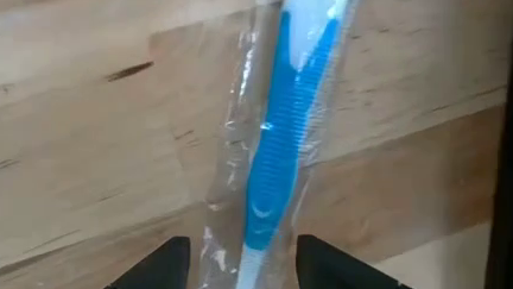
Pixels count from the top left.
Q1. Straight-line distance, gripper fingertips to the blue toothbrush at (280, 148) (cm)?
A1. 3.1

